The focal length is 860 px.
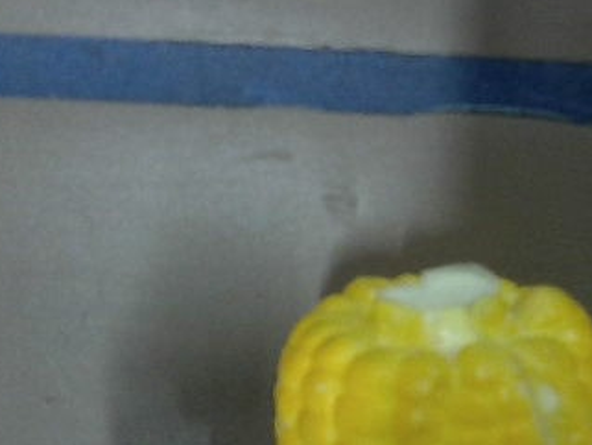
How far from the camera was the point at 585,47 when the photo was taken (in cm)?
13.9

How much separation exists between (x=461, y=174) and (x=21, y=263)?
3.08 inches

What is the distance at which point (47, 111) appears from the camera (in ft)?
0.489

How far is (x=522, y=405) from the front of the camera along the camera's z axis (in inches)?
4.33

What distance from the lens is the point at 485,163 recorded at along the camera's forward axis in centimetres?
14.4

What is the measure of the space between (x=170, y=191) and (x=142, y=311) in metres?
0.023

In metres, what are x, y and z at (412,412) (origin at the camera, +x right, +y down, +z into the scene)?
(0.015, 0.025, 0.111)

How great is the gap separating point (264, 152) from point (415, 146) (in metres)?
0.026

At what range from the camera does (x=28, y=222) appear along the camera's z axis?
15.4 centimetres

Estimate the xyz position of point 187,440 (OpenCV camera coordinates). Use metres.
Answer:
(-0.020, 0.041, 0.161)

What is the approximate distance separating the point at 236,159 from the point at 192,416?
0.049 meters

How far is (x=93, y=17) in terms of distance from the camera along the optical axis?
14.5 centimetres

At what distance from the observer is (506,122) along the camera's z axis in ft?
0.468

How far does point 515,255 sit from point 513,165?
0.63 inches

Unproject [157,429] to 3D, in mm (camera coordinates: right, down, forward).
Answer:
(-26, 38, 161)

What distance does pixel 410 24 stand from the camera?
14.1 centimetres

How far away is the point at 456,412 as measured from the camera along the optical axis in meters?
0.110
